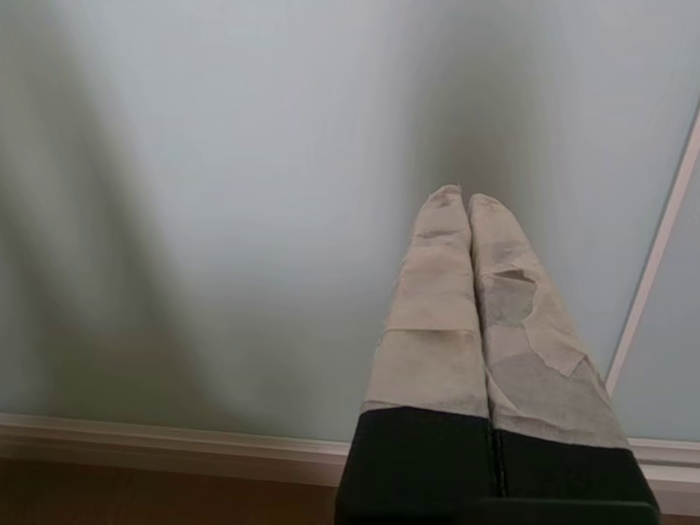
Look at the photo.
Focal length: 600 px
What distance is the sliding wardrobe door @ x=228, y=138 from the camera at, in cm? 52.5
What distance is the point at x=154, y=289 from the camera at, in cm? 65.6
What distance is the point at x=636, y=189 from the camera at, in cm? 49.8
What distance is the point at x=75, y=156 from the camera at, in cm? 56.0
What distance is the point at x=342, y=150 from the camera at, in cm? 51.5
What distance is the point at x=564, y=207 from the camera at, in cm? 52.1
